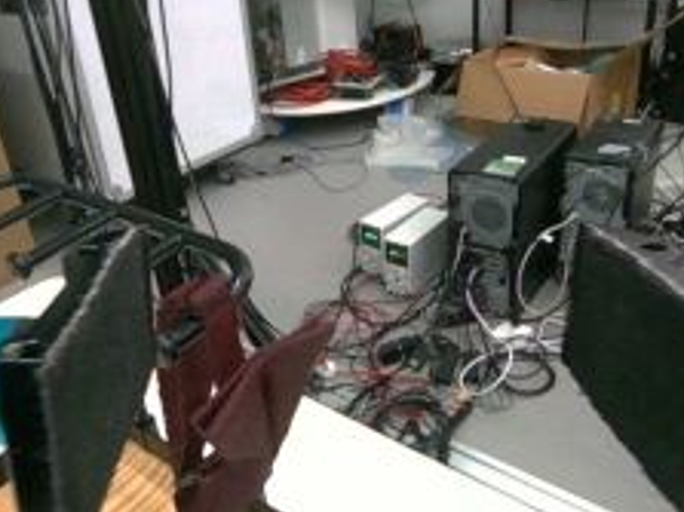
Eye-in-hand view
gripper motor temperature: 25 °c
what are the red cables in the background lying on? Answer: a white rounded tabletop
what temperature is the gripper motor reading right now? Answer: the gripper motor is reading 25 °c.
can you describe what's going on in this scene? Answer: it looks like a cluttered lab or workshop with a grey floor and lots of tangled cables. there's electronic equipment on the floor, and a dark reddish piece of fabric is up close near the gripper. more odds and ends are piled up at the back of the room.
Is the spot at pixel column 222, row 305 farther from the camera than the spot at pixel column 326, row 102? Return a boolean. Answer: false
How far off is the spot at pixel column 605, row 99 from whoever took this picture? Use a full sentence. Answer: In this image, the depth of the spot at pixel column 605, row 99 is roughly 7.8ft.
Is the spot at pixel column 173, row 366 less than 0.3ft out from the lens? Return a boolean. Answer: false
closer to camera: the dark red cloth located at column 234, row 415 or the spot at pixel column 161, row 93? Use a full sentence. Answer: Depth-wise, of the dark red cloth located at column 234, row 415 and the spot at pixel column 161, row 93, the nearer is the dark red cloth located at column 234, row 415.
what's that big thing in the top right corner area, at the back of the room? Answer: it's an open cardboard box with some stuff inside.
